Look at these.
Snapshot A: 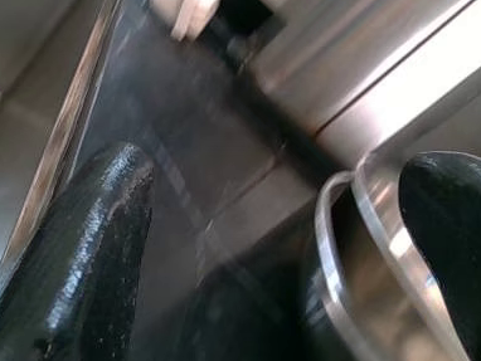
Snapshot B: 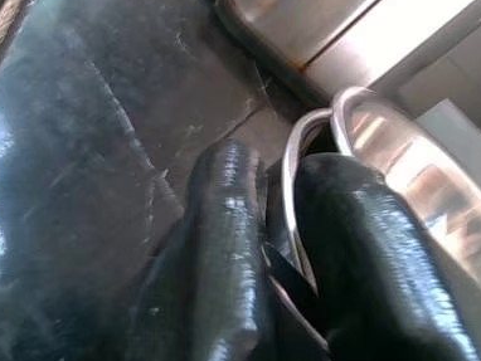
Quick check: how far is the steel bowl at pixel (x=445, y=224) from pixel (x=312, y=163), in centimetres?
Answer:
It's about 16.6 cm.
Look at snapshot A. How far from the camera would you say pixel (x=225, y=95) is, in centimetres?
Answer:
That's 27.8 cm.
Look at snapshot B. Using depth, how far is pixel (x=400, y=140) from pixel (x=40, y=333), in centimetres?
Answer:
~17.6 cm
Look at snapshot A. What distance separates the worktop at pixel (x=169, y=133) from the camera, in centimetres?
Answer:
That's 20.5 cm.
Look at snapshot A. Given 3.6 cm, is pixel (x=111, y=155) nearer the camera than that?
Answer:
No
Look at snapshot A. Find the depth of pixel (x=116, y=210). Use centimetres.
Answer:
The depth is 7.0 cm.
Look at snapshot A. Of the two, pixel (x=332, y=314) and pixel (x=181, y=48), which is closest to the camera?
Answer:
Should be pixel (x=332, y=314).
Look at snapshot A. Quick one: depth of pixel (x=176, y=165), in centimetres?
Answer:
It's 19.3 cm away.
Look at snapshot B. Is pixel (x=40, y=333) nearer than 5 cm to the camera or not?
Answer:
No
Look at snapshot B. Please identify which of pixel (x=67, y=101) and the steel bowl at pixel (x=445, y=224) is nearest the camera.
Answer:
Pixel (x=67, y=101), I think.
